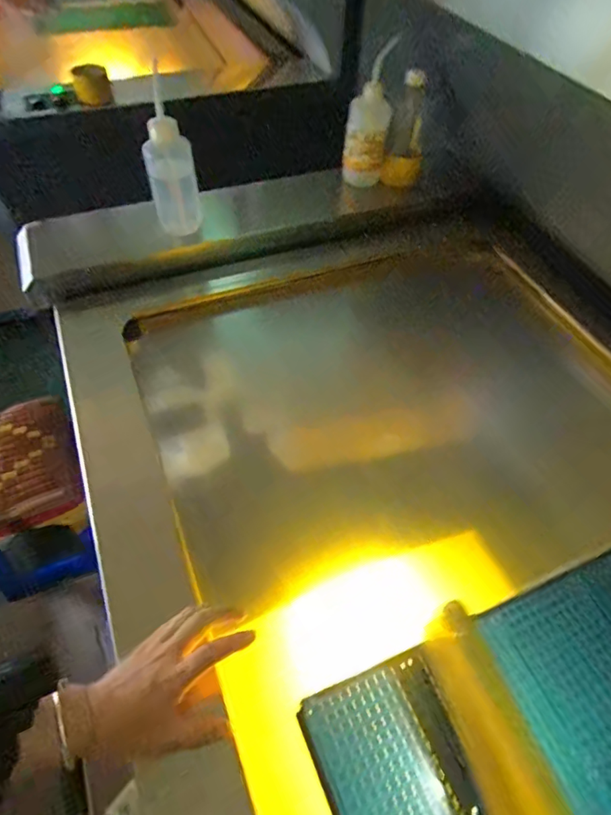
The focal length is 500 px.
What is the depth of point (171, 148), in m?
0.77
